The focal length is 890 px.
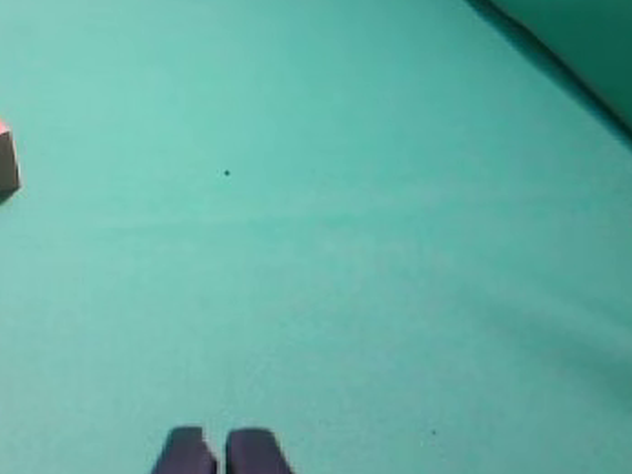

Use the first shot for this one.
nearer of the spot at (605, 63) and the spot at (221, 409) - The spot at (221, 409).
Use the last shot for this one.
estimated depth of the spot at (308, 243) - 37cm.
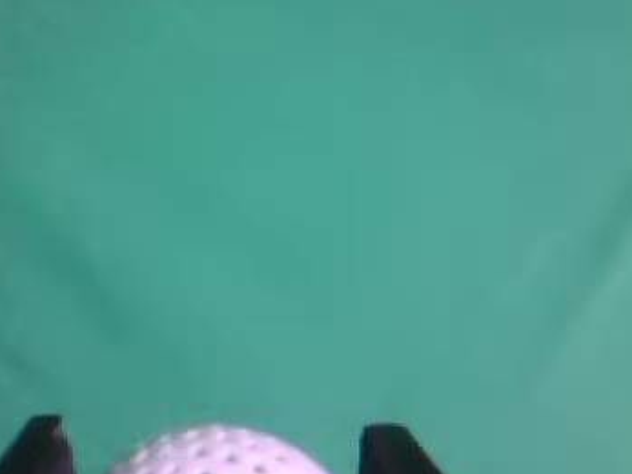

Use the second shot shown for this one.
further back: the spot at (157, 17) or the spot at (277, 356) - The spot at (157, 17).
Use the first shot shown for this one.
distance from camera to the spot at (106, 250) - 36cm.
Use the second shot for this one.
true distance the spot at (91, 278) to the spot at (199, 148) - 6cm.
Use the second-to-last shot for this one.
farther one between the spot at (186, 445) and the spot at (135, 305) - The spot at (135, 305).
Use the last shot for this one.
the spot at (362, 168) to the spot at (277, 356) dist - 7cm.
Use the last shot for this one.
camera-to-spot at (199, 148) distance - 32cm.
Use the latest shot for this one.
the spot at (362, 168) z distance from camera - 31cm.
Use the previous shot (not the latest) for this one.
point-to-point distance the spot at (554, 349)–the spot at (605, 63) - 18cm.
